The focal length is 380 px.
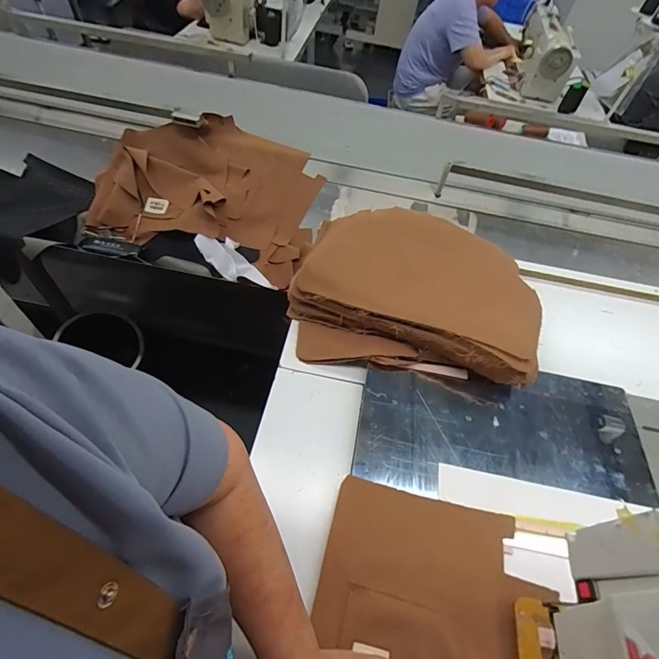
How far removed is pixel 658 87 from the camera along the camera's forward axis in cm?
168.8

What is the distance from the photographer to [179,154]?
974 millimetres

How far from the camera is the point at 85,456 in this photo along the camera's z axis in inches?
6.40

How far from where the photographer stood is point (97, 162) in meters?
0.97

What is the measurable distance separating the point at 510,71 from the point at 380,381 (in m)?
1.89

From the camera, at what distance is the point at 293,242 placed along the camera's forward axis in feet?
3.30

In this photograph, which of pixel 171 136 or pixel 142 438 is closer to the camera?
pixel 142 438

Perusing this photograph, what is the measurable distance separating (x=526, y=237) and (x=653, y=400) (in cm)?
52.1

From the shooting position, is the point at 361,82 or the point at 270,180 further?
the point at 361,82

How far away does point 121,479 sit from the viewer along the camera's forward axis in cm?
17.2

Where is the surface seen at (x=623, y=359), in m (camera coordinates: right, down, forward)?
(0.572, 0.058, 0.733)

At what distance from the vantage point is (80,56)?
3.876 feet

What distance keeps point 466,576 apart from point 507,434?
0.712 ft

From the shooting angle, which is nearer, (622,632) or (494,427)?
(622,632)

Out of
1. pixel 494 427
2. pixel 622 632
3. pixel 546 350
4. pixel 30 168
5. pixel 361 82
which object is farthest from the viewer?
pixel 361 82

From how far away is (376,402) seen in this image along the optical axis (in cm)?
60.2

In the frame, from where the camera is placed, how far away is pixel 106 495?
17.1 cm

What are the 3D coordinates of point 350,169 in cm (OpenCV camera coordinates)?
(5.9, -44.3, 104.5)

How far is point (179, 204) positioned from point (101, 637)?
0.96 meters

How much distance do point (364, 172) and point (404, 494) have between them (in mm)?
846

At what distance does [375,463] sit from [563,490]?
10.83 inches

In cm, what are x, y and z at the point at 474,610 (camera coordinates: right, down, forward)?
(17.3, 33.5, 44.9)

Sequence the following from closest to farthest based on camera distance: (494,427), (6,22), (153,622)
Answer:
(153,622) < (494,427) < (6,22)
